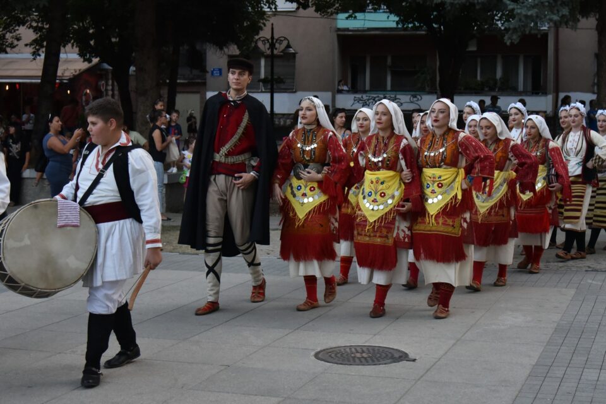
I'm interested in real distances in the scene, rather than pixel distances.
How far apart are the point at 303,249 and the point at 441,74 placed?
17274 millimetres

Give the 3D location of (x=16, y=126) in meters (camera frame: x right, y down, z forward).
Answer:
(-6.49, -1.71, 20.70)

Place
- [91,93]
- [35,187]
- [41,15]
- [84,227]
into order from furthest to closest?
1. [91,93]
2. [41,15]
3. [35,187]
4. [84,227]

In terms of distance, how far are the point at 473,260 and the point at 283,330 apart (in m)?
2.60

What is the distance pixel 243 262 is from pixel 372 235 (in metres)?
3.51

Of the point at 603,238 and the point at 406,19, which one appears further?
the point at 406,19

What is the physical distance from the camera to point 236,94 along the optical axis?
26.5 feet

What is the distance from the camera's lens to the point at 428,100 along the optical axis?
120 feet

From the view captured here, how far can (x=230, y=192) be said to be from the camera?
8.02 m

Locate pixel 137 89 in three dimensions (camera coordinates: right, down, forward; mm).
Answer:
(-3391, -2315, 18812)

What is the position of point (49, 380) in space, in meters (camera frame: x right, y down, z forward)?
(-1.63, 1.15, 5.89)

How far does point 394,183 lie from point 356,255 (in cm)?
71

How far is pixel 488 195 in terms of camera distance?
31.3ft

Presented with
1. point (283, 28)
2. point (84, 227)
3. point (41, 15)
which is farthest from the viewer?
point (283, 28)

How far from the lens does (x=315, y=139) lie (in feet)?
26.9

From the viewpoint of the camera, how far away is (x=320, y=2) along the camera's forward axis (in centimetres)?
2631

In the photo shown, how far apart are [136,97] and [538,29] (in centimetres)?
818

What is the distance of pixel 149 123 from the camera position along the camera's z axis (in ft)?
58.1

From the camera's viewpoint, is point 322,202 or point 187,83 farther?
point 187,83

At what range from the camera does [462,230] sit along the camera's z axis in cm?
791

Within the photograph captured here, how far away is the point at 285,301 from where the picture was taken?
28.4ft

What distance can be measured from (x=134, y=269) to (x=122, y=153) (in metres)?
0.75

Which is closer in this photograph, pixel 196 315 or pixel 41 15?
pixel 196 315
